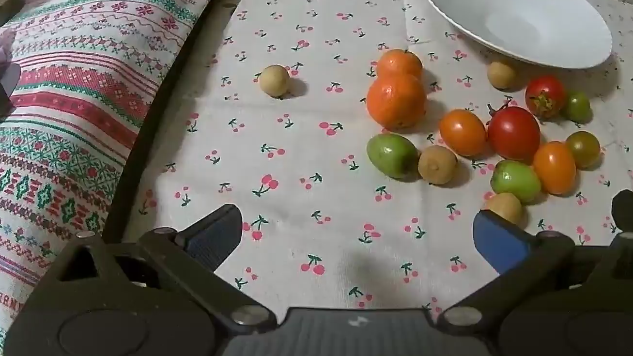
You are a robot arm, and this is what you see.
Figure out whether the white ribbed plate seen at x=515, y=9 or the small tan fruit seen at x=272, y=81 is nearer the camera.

the small tan fruit

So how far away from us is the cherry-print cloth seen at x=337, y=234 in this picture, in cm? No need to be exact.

21 centimeters

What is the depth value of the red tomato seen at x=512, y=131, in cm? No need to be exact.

24 centimeters

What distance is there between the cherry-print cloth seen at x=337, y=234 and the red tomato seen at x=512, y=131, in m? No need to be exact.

0.14 meters

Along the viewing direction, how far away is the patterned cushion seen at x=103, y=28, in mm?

243 millimeters

